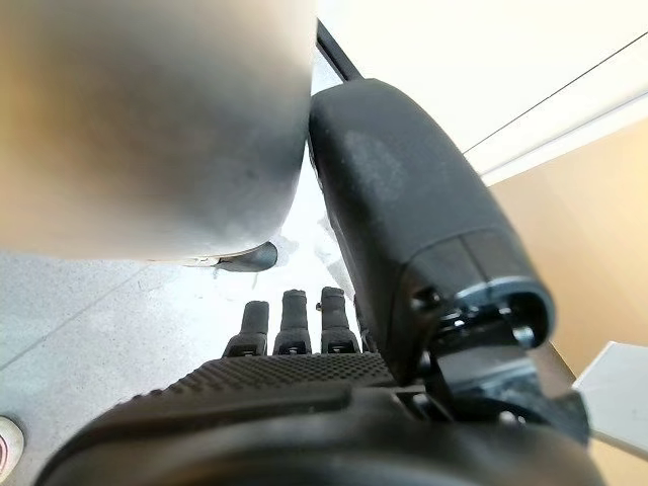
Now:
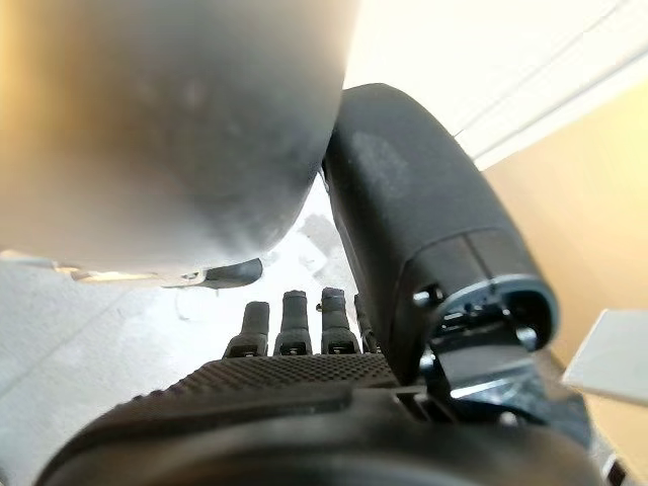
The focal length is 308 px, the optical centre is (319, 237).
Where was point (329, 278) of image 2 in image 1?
[341, 272]
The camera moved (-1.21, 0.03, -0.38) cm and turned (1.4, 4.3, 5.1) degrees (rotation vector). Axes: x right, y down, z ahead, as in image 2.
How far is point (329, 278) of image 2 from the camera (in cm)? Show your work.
Match in image 1: (341, 272)
Lens distortion: small
Without the rotation = (341, 272) rotated by (-1.4, -4.3, -5.1) degrees = (321, 278)
Disparity in x = 321 - 329 = -8 px, too small to triangulate
Depth by eye ≈ 70.5 cm
